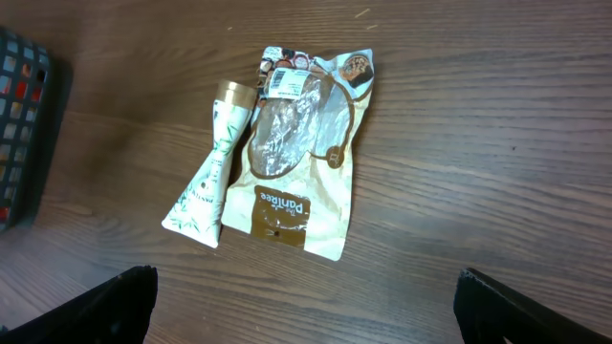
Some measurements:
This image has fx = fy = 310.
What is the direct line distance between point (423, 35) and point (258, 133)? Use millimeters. 212 mm
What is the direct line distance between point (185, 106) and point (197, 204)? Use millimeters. 167 mm
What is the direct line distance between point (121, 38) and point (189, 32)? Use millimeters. 163 mm
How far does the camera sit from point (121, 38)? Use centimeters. 54.6 cm
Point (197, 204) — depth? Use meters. 0.378 m
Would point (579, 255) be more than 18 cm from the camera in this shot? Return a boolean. true
